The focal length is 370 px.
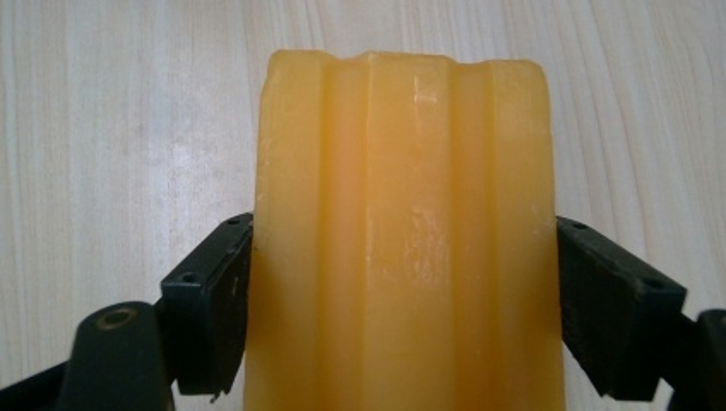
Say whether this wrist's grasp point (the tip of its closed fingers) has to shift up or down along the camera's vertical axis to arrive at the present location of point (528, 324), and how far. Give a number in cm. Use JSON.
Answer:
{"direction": "down", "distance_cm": 1.9}

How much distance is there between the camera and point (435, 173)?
83 mm

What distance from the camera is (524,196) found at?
8.3 centimetres

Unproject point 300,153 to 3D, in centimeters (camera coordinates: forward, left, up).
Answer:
(8.5, 1.4, 1.2)

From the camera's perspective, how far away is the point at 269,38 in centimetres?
18.3

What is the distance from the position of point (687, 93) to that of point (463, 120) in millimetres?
186

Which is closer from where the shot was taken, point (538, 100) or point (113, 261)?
point (538, 100)

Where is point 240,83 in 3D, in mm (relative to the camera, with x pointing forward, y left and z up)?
(179, 59, 59)

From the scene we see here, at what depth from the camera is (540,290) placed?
0.267ft

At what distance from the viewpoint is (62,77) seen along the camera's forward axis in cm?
17.4

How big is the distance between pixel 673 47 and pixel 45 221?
1.054ft

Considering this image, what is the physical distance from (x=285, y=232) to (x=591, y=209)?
16.3 cm

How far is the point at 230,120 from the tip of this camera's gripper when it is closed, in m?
0.107

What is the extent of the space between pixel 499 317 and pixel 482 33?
161 mm

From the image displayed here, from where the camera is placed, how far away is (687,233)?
18.3 centimetres

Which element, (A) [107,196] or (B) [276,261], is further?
(A) [107,196]

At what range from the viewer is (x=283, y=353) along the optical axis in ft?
0.262

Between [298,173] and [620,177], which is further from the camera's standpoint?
[620,177]

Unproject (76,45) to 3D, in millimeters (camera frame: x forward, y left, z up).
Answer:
(176, 137, 76)

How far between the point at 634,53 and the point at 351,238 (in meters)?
0.204

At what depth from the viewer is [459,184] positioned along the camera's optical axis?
0.275ft

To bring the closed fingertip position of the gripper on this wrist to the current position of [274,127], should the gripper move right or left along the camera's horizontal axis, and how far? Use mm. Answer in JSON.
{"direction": "left", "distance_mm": 29}

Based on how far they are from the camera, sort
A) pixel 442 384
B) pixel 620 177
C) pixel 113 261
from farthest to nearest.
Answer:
pixel 620 177, pixel 113 261, pixel 442 384

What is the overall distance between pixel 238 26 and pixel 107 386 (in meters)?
0.177

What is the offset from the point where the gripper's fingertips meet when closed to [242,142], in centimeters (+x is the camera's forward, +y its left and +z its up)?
(6.3, 6.5, 3.6)

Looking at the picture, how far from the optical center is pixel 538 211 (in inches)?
3.27

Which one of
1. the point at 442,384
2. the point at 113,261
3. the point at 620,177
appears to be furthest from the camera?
the point at 620,177
